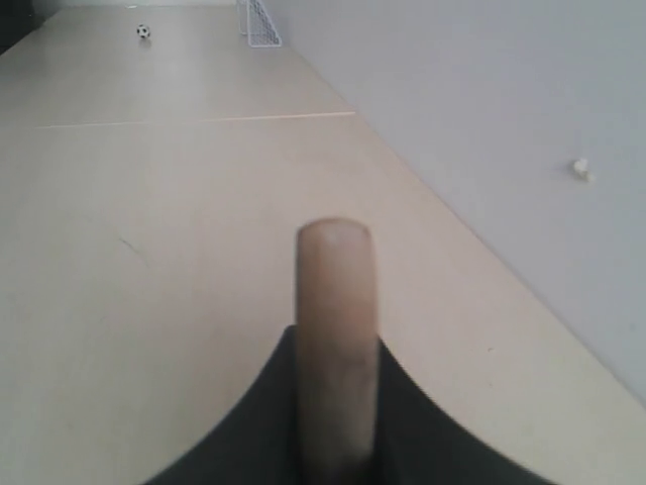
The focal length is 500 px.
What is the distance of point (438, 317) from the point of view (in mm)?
417

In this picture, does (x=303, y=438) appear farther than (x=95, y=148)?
No

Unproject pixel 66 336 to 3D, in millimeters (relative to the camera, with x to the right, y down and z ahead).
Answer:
(-196, 87, 385)

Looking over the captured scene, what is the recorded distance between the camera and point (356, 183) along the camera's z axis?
62.9cm

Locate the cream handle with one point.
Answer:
[337,303]

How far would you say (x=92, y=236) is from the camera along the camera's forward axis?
1.659 feet

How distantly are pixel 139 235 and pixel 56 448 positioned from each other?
0.790 feet

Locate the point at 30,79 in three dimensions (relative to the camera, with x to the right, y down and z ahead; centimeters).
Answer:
(-56.7, -28.3, 98.2)

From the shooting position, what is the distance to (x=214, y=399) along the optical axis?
0.338 m

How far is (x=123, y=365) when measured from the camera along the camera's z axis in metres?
0.362

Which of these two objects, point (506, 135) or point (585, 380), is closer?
point (585, 380)

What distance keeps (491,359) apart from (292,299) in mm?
166

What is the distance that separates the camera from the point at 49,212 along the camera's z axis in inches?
21.44

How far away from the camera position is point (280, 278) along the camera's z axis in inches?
17.94

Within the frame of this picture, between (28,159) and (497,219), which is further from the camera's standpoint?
(28,159)

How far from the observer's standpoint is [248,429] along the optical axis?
0.077m

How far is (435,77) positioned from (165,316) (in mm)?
380

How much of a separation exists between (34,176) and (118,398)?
15.67 inches
